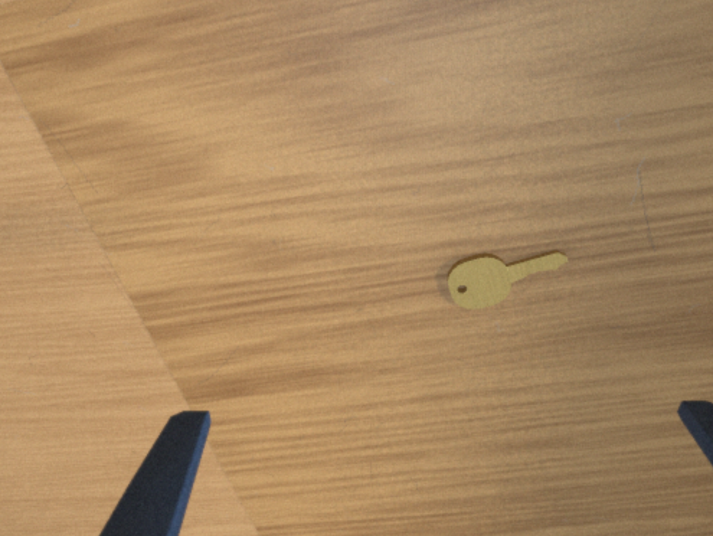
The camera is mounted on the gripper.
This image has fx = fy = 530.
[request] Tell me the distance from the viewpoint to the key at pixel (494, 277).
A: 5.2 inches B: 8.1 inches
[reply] B: 8.1 inches
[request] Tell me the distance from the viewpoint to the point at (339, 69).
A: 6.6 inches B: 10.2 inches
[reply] A: 6.6 inches
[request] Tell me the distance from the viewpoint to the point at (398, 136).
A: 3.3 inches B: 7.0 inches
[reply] B: 7.0 inches
